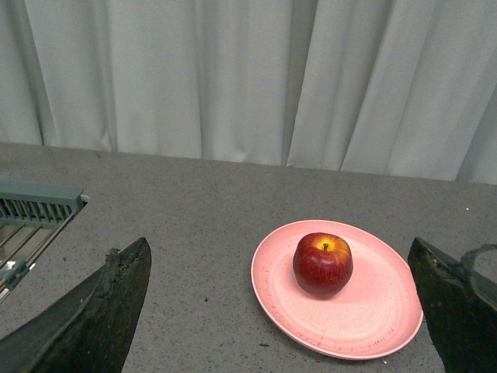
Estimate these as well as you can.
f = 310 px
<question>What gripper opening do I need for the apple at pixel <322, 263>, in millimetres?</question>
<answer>74 millimetres.</answer>
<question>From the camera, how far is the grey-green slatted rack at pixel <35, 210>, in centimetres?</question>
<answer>62.5 centimetres.</answer>
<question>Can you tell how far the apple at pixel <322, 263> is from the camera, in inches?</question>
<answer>14.8 inches.</answer>
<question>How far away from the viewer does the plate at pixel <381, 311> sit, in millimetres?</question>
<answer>400 millimetres.</answer>
